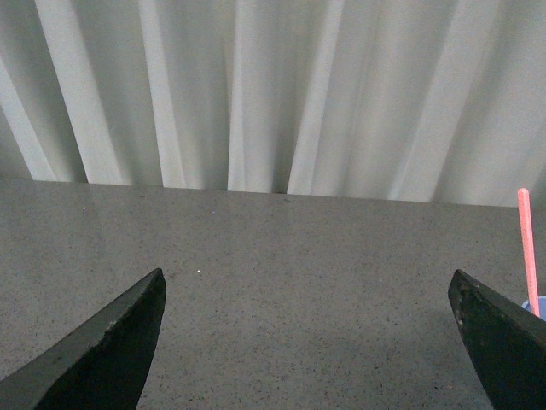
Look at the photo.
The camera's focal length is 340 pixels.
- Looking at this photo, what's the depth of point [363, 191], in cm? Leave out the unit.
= 69.8
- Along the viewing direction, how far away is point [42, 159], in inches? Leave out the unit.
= 26.4
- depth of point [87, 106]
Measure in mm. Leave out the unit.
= 594
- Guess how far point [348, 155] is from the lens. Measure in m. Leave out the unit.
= 0.650
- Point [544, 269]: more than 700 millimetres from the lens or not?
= no
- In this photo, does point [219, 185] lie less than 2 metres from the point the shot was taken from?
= yes
